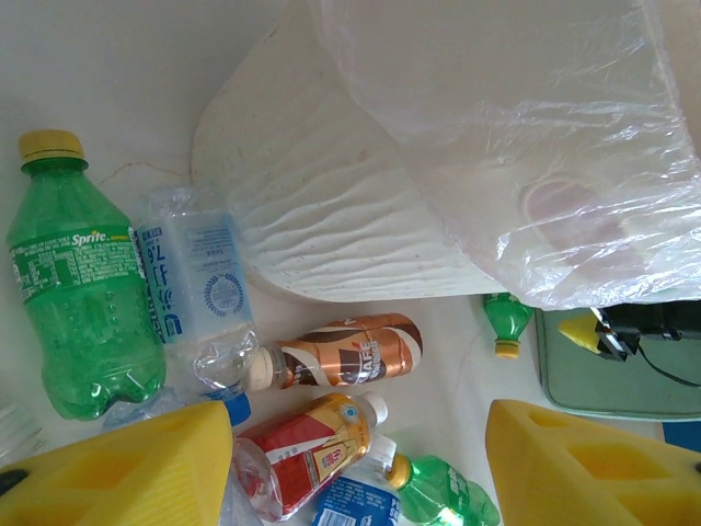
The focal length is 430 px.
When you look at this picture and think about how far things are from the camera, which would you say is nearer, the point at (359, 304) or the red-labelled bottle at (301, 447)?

red-labelled bottle at (301, 447)

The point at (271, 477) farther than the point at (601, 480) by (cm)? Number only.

21.9

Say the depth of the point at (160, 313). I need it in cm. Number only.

26.3

